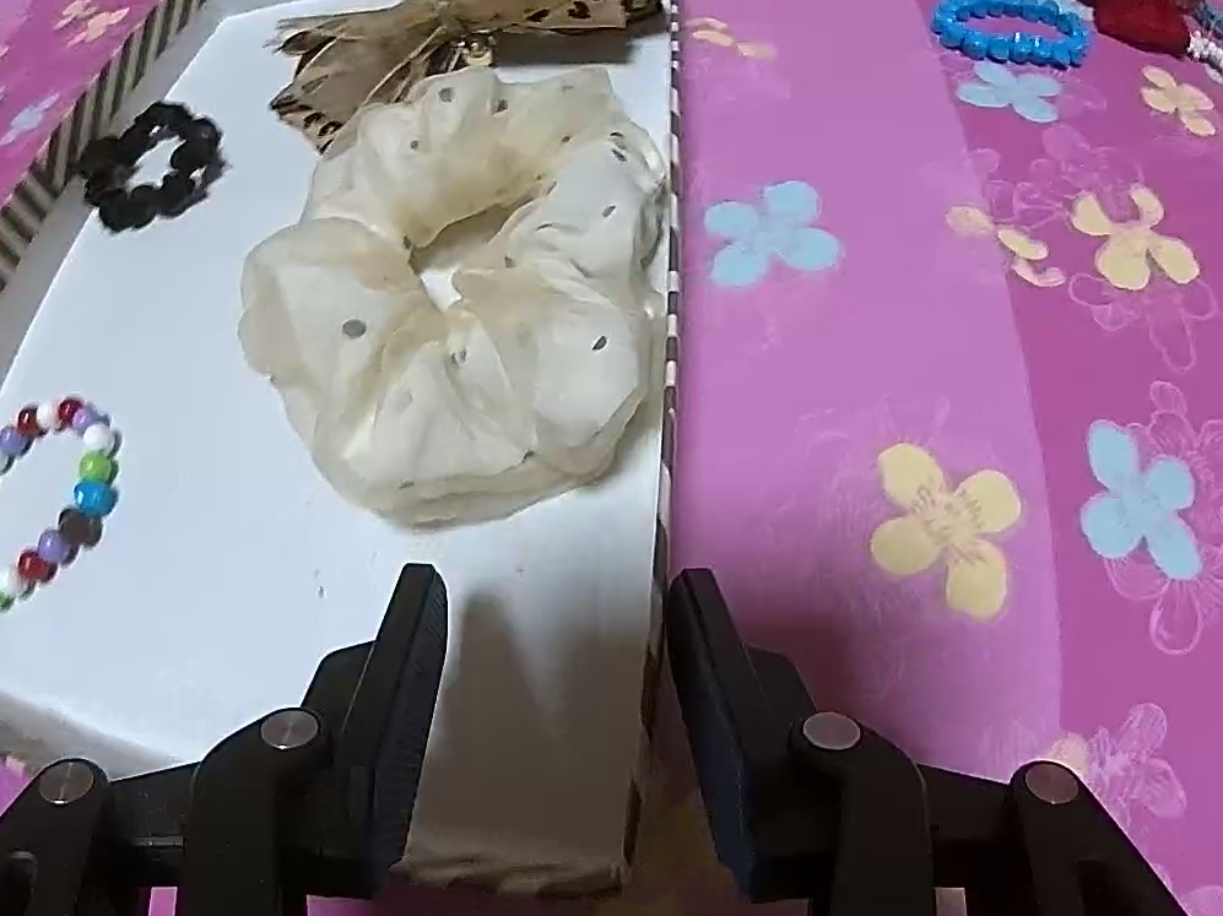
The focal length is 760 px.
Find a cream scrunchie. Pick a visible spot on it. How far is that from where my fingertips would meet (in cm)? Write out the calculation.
Where the fingertips would meet: at (547, 609), depth ≈ 13.1 cm
Cream scrunchie: at (467, 410), depth ≈ 15.2 cm
Ahead = object depth - fingertip depth = 15.2 - 13.1 = 2.1 cm
Right of the fingertips ≈ -1.6 cm
Down from the fingertips ≈ -3.5 cm
Distance = sqrt(ahead^2 + right^2 + down^2) = sqrt(2.1^2 + (-1.6)^2 + (-3.5)^2) = 4.4 cm
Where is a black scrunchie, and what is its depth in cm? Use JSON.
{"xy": [106, 166], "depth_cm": 24.0}
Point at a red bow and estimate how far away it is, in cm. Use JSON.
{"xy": [1135, 0], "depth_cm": 21.3}
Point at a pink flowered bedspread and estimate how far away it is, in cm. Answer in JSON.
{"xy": [1108, 426], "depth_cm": 14.6}
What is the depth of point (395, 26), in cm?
22.3
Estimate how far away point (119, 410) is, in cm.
19.6
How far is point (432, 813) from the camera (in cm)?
13.1
